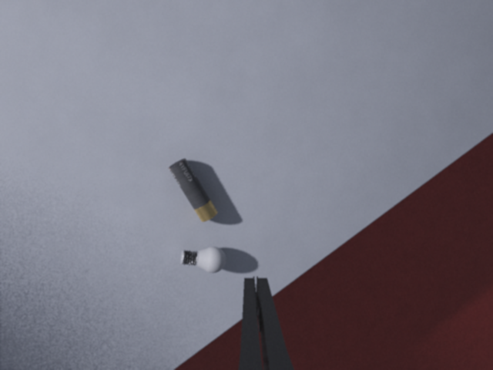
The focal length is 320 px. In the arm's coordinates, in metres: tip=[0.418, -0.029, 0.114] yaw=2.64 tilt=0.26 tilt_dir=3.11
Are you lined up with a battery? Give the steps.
Battery: at (192, 190)
Spot straight below the gripper: (204, 198)
Error right in the picture ~ -0.012 m
Error up in the picture ~ 0.011 m
Picture right, in the arm's axes = (cos(yaw), sin(yaw)) = (cos(2.64), sin(2.64)) = (-0.877, 0.481)
Picture up, in the arm's axes = (-sin(yaw), cos(yaw)) = (-0.481, -0.877)
Move = error right * picture right + error up * picture up = -0.012 * (-0.877, 0.481) + 0.011 * (-0.481, -0.877) = (0.005, -0.015) m
Target = tip + move = (0.418, -0.029) + (0.005, -0.015) = (0.423, -0.044) m
Distance to move = sqrt(0.005**2 + (-0.015)**2) = 0.016 m
Lined up (within 0.02 m)? 0.016 < 0.02, so yes
